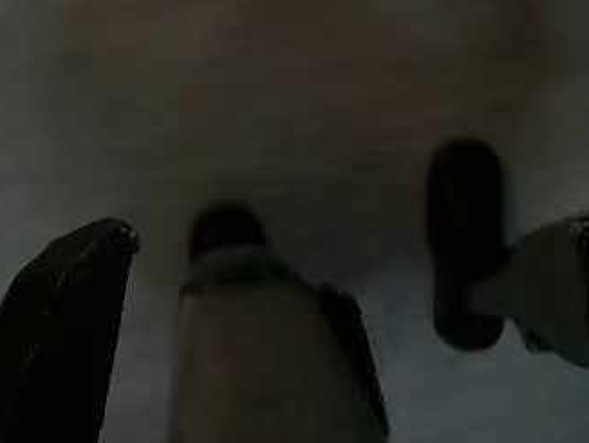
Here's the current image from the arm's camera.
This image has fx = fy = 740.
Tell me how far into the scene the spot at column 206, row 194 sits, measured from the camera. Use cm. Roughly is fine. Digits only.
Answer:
60
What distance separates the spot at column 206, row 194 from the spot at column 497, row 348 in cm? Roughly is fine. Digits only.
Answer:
27
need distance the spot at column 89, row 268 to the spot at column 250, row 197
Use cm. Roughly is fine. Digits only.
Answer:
51
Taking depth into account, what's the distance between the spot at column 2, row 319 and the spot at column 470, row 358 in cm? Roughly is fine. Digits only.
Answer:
57
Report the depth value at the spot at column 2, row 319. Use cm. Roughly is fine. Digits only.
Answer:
8
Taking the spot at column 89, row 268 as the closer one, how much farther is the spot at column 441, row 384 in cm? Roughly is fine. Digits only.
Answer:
52
